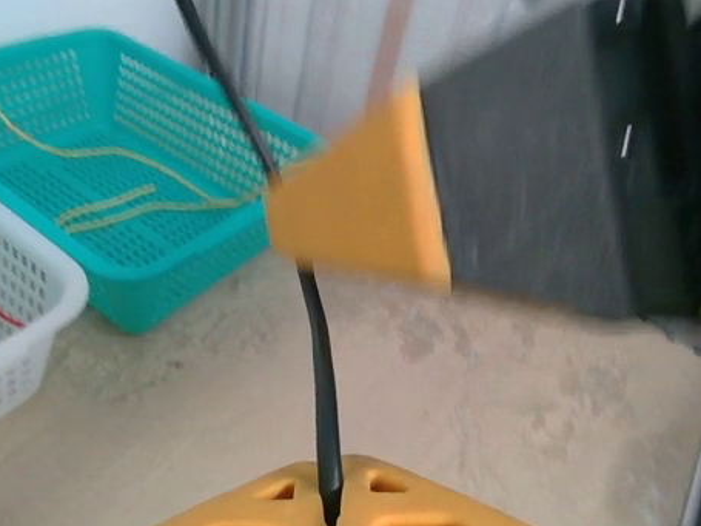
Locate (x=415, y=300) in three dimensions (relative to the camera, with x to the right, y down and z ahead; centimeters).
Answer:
(6.2, 3.6, 58.7)

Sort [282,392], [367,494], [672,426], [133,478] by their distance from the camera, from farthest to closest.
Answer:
[672,426], [282,392], [133,478], [367,494]

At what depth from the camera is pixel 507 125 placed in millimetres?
105

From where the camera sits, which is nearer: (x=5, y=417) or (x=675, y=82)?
(x=675, y=82)

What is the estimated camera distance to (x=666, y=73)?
11.3 cm

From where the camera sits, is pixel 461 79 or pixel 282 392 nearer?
pixel 461 79

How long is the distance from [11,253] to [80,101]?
0.326 meters

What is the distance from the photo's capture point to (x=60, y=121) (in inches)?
25.88

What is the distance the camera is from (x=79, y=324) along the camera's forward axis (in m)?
0.480

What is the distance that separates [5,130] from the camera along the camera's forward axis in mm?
604

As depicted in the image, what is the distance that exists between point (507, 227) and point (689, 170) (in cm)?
3.7

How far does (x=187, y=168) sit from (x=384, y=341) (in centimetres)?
29.9

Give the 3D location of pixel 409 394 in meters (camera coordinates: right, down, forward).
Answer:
(0.048, 0.108, 0.500)

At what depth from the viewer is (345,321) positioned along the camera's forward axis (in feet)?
1.794

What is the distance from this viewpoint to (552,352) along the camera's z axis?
22.47 inches

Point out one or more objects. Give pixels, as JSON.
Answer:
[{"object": "black cable", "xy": [319, 363]}]

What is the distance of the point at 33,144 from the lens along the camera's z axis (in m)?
0.629

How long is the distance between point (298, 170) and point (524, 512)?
402 millimetres
